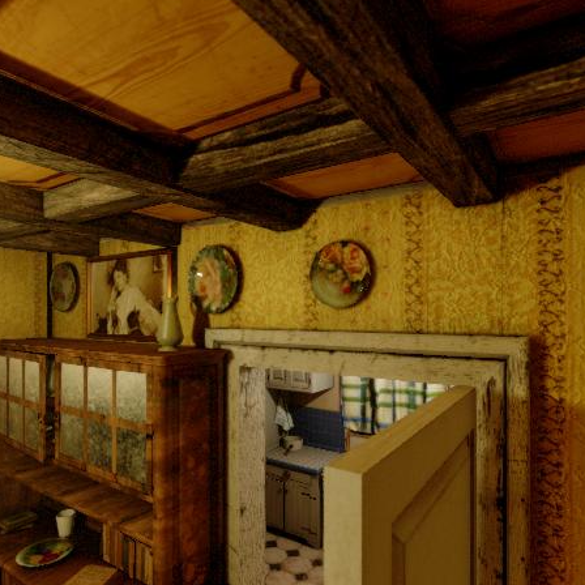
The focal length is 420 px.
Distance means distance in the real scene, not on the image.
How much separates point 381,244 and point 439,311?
0.37 meters

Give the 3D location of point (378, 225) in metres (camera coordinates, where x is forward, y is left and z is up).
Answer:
(1.81, -0.36, 0.28)

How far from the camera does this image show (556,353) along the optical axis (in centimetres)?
143

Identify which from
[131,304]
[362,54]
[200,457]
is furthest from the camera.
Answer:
[131,304]

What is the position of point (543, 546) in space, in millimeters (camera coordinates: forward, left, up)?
(1415, -870, -882)

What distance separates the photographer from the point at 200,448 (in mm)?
2032

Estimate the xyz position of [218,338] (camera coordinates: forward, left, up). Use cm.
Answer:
(219, 39, -25)

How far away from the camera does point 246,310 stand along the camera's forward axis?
7.19 feet

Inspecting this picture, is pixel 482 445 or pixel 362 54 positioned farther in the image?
pixel 482 445

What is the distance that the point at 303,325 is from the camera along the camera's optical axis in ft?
6.54

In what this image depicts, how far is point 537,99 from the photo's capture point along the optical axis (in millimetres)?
849

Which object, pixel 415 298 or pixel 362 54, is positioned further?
pixel 415 298

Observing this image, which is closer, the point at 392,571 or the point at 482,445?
the point at 392,571

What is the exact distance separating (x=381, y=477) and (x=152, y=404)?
1386 millimetres

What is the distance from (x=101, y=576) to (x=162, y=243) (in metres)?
1.87

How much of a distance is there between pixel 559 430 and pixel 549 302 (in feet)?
1.43

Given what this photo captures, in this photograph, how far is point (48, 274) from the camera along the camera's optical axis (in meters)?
3.33

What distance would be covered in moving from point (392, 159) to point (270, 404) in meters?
3.80

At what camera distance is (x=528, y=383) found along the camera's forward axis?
140cm

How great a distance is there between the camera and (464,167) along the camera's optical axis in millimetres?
1196

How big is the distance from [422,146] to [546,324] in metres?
0.83

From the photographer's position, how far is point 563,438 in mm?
1403

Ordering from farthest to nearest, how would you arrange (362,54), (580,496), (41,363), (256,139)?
(41,363) > (580,496) > (256,139) > (362,54)
